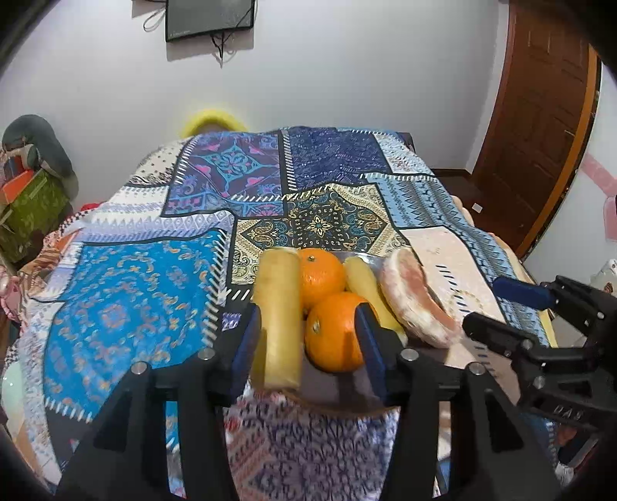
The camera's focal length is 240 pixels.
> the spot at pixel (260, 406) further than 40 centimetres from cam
No
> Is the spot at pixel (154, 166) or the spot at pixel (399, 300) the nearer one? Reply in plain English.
The spot at pixel (399, 300) is in front.
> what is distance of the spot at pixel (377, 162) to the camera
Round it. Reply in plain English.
I'd estimate 43 centimetres.
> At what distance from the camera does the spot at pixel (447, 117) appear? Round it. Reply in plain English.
132 centimetres.
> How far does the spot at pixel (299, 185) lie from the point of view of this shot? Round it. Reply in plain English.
39 centimetres from the camera.
